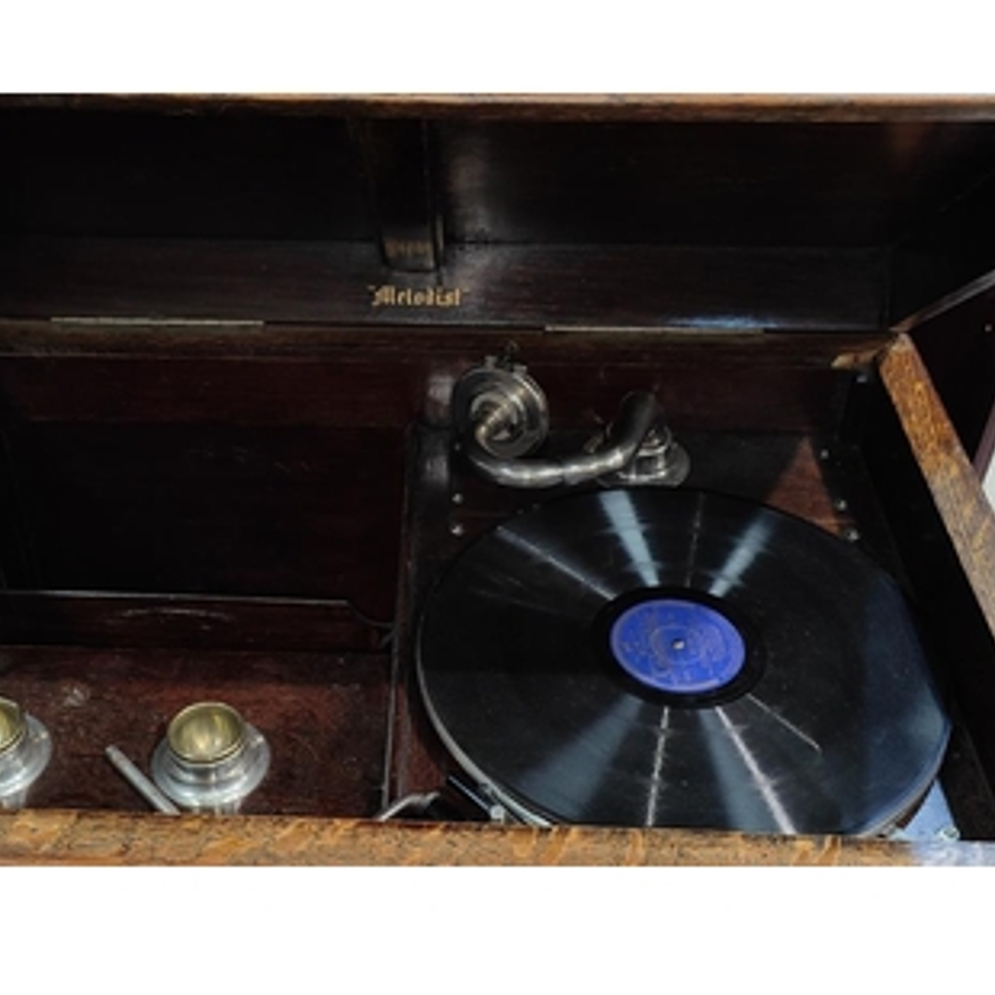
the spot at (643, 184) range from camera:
38.9 inches
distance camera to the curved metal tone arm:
41.1 inches
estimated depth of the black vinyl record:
37.4 inches
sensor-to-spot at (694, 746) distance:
36.0 inches
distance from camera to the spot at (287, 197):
39.7 inches
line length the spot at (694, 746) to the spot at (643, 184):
11.3 inches
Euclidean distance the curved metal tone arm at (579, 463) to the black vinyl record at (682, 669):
5.7 inches
